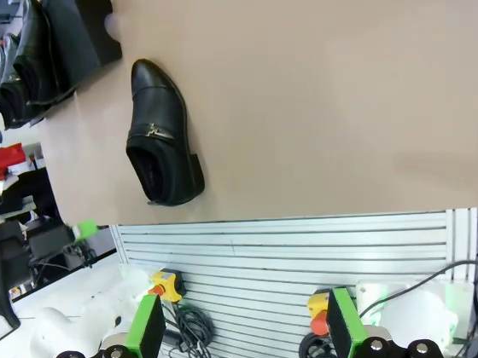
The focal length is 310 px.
What's the actual width across the shoe located at (x=169, y=172)?
Answer: 10.1 cm.
